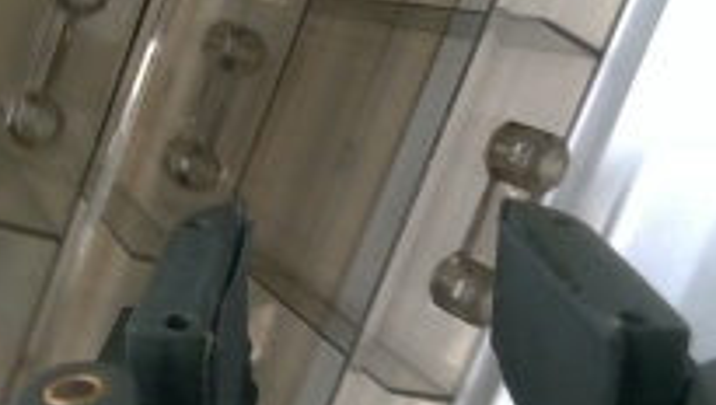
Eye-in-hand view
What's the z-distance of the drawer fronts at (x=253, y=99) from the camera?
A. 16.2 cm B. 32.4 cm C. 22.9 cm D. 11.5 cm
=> A
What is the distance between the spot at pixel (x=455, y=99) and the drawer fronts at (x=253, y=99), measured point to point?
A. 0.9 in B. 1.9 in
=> B
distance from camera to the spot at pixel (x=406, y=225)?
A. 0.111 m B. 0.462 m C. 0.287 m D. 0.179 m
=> D
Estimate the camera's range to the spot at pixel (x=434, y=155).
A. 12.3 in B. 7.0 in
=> B
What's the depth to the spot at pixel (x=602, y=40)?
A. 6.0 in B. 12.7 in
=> A
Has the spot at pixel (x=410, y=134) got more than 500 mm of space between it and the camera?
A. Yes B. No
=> B
